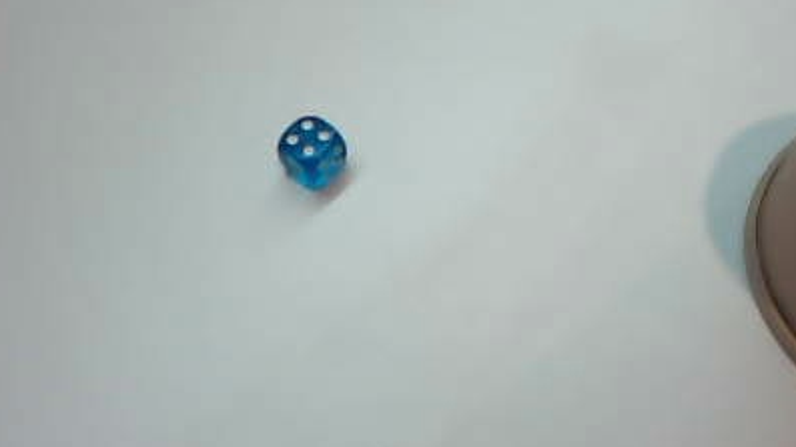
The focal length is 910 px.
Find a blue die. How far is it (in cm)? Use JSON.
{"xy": [311, 147], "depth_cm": 20.0}
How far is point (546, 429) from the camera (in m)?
0.18
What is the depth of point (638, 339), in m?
0.19
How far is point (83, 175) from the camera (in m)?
0.21
